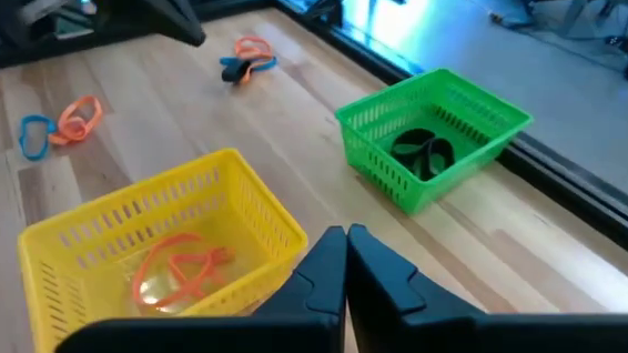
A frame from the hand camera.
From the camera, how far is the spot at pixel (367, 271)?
Approximately 7.5 cm.
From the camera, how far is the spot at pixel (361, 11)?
Approximately 281.7 cm.
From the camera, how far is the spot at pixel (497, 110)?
Approximately 34.9 cm.
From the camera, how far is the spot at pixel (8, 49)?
Approximately 46.2 cm.
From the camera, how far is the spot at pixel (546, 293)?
Approximately 27.0 cm.
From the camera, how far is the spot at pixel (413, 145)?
Approximately 36.3 cm.
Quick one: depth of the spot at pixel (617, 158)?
Maybe 168.5 cm.
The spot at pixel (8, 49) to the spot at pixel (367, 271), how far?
Around 59.0 cm, point to point.
